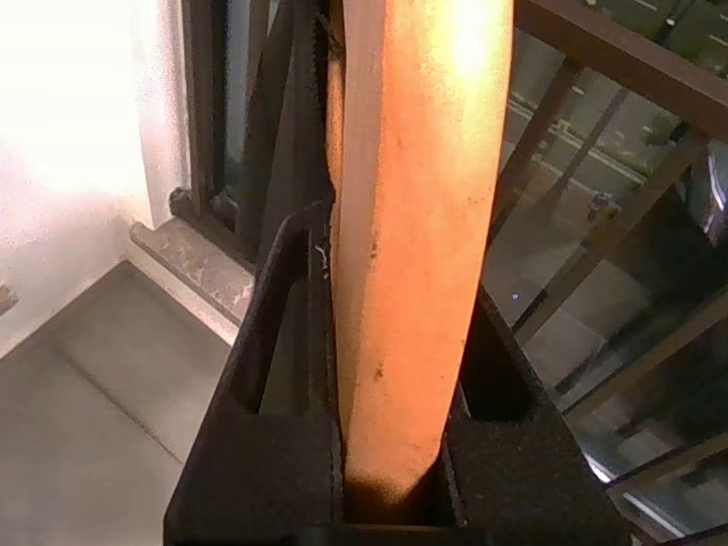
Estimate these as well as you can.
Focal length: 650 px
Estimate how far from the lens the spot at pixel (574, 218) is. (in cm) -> 78.5 cm
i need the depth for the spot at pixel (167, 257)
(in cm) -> 135.5 cm
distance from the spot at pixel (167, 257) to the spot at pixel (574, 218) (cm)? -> 87.3 cm
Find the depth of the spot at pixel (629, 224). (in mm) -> 736 mm
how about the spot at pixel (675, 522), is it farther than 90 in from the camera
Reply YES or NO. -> NO
